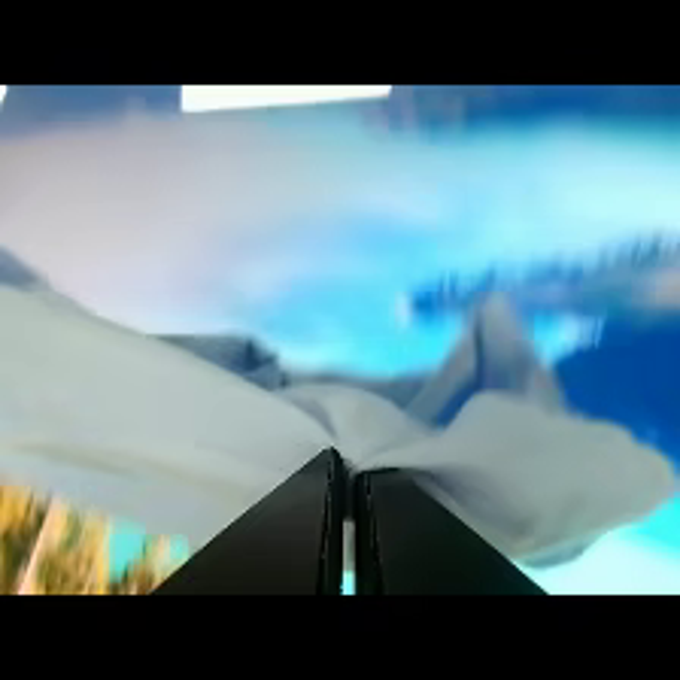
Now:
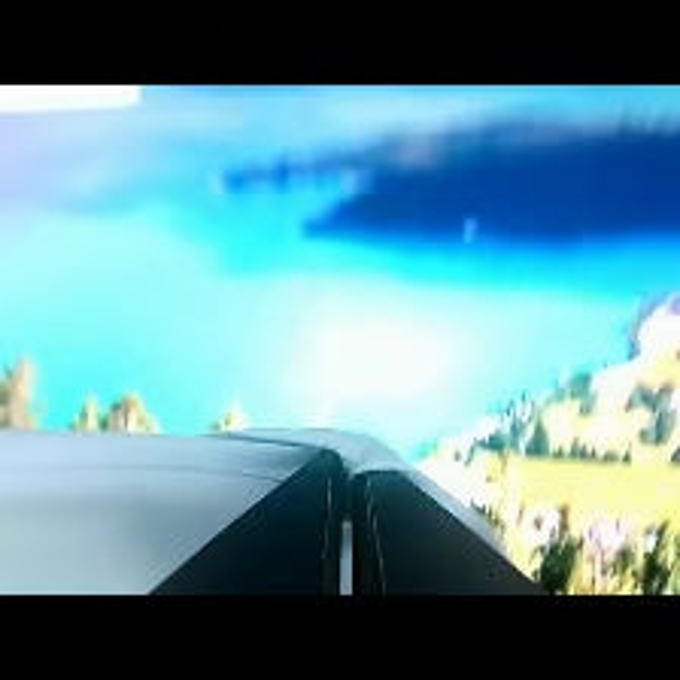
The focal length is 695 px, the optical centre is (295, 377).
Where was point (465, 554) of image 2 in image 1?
on the gripper
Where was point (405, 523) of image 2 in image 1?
on the gripper
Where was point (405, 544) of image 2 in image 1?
on the gripper
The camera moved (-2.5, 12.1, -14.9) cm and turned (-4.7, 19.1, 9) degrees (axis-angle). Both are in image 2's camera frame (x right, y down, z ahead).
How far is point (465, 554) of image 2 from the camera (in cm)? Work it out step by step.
Same point in image 1: it moves with the camera, so can't triangulate
Depth by eye ~ 11.5 cm
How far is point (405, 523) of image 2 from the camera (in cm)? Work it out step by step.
Same point in image 1: it moves with the camera, so can't triangulate
Depth by eye ~ 12.9 cm
